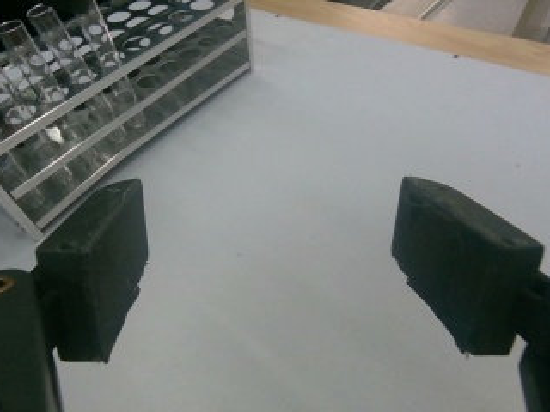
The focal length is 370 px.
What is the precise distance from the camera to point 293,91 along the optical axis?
335mm

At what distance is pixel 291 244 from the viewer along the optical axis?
0.231 metres

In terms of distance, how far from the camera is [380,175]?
0.869 ft

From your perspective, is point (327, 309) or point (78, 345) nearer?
point (78, 345)

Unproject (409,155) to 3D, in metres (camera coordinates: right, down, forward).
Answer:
(0.096, -0.036, 0.277)

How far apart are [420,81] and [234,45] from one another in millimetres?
166

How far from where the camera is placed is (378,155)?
0.278 m

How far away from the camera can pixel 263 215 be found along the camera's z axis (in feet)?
0.806

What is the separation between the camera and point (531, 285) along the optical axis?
0.076 meters

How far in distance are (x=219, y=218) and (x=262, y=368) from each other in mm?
99

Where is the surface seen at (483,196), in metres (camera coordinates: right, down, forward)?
(0.133, -0.006, 0.250)

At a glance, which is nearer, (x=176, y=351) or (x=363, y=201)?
(x=176, y=351)

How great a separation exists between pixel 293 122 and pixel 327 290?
15.1 cm

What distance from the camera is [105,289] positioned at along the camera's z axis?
74 mm

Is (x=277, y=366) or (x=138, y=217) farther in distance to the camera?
(x=277, y=366)

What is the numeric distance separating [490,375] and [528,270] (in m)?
0.136

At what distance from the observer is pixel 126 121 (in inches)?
10.52
